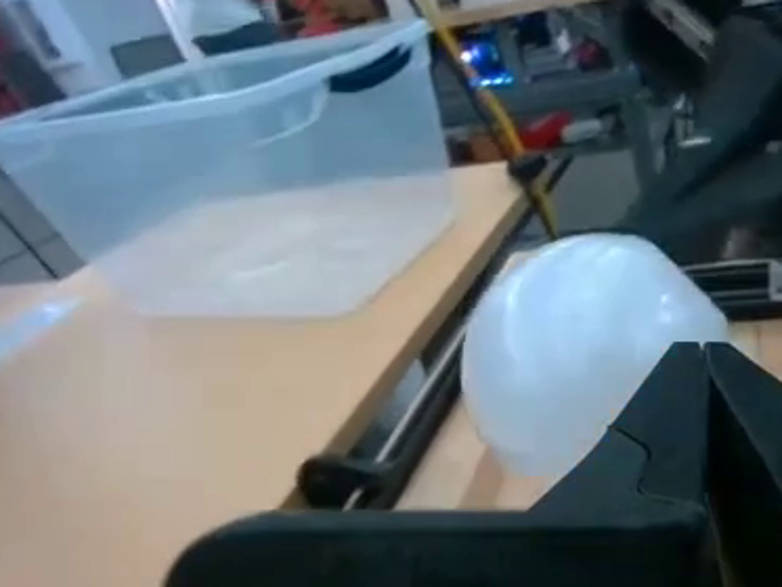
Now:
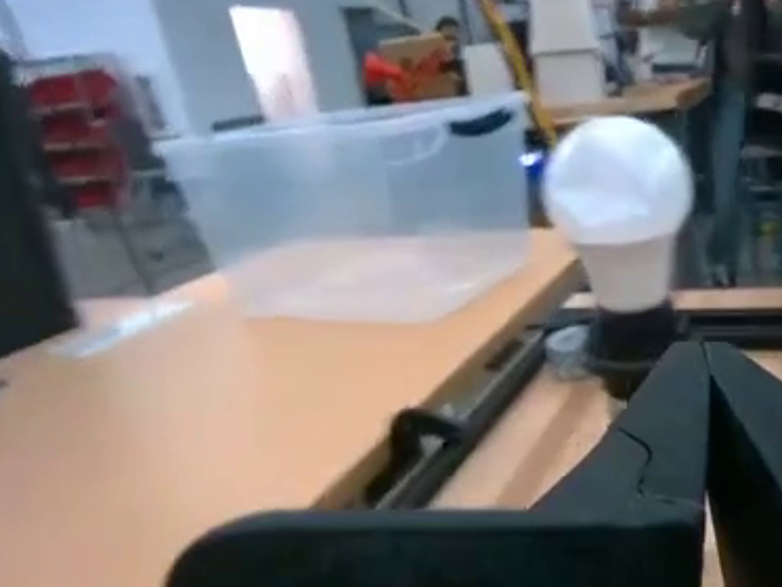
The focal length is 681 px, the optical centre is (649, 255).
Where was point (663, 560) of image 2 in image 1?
on the gripper
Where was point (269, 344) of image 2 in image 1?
[167, 354]
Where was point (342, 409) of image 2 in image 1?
[245, 451]
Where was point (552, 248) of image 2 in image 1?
[484, 195]
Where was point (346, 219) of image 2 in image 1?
[227, 204]
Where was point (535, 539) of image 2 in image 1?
on the gripper
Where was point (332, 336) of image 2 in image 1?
[238, 338]
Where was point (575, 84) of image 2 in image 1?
out of view
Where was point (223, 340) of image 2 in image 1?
[116, 350]
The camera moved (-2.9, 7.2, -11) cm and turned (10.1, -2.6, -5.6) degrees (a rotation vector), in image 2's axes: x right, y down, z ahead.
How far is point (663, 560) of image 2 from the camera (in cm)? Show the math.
In image 1: it moves with the camera, so can't triangulate
Depth by eye ≈ 3.6 cm
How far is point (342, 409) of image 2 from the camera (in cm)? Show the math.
In image 1: (245, 451)
Lens distortion: small
With the camera's turn undone = (245, 451) rotated by (-10.1, 2.6, 5.6) degrees = (238, 540)
Shift in y = 540 − 409 = 131 px
Pixels from centre = 540 − 255 = 285 px
Depth = (focal length × move down − pixels from centre × move ahead) ÷ shift = (681 × 7.2 − 285 × (-11)) ÷ 131 = (4903.2 − (-3135)) ÷ 131 = 8038.2 ÷ 131 = 61.4 cm
